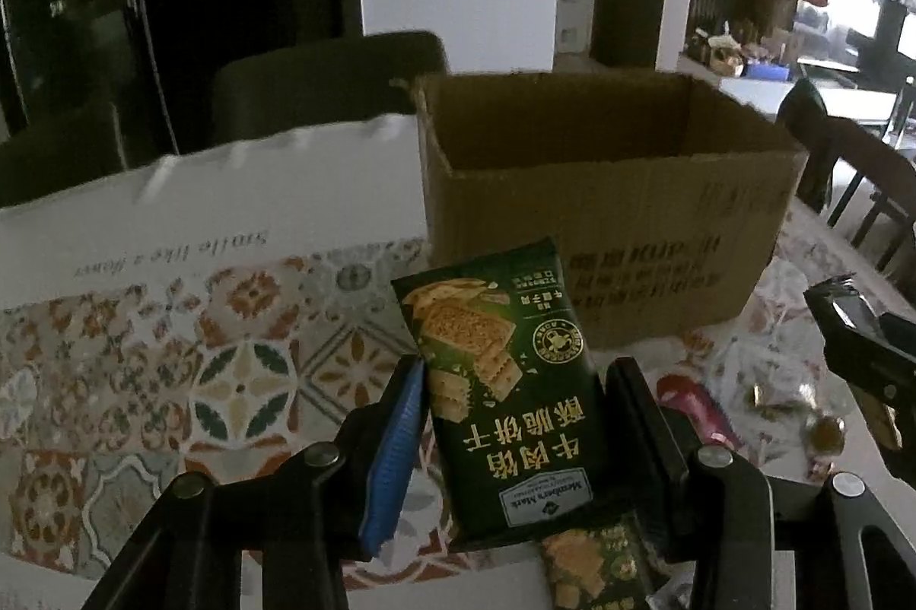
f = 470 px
**Please identify which of the green cracker packet seen at x=516, y=399 and the patterned tile cloth seen at x=170, y=392 is nearest the camera. Tell me briefly.**
The green cracker packet is closer to the camera.

**Does the green cracker packet seen at x=516, y=399 surpass 2 cm in width?**
yes

**Could you work out the distance between the cardboard box seen at x=659, y=187 and the green cracker packet seen at x=516, y=399? Roughly is fine. Tell me briefly.**
That's roughly 16 cm.

